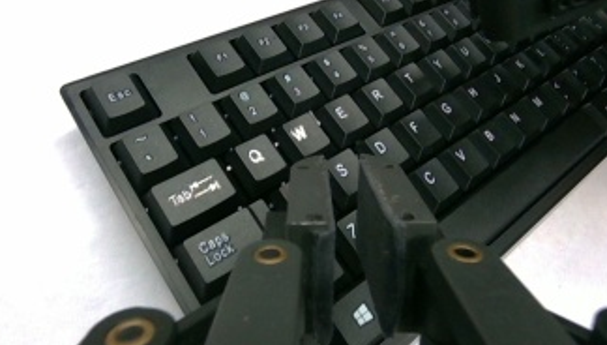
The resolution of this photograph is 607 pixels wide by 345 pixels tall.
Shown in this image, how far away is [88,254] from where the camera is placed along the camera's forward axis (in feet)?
0.418

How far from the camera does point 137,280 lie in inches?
5.02

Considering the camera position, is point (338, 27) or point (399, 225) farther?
point (338, 27)

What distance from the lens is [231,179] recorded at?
0.133m

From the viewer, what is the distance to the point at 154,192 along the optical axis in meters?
0.121

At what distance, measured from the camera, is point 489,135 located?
0.537 feet

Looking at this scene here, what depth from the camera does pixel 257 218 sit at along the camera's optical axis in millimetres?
126

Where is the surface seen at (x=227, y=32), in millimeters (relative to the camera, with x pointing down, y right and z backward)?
(-54, -29, -156)

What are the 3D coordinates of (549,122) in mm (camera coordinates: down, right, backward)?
(-22, 110, -178)

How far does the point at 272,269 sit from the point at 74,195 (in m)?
0.100

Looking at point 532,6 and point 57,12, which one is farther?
point 57,12

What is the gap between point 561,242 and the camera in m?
0.172

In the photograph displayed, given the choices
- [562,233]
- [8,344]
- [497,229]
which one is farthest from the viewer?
[562,233]

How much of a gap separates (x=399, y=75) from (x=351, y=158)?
4.8 cm

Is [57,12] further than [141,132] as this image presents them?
Yes

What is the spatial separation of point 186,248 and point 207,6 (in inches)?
4.84

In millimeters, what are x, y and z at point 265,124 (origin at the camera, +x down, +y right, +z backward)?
(-17, -13, -141)

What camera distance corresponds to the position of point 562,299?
0.525ft

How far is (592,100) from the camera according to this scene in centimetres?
19.2

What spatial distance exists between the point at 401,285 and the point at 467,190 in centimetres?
9.4

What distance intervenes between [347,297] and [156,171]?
0.068 metres

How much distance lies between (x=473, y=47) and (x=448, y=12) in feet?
0.074

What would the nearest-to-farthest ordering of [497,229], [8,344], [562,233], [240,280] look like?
1. [240,280]
2. [8,344]
3. [497,229]
4. [562,233]
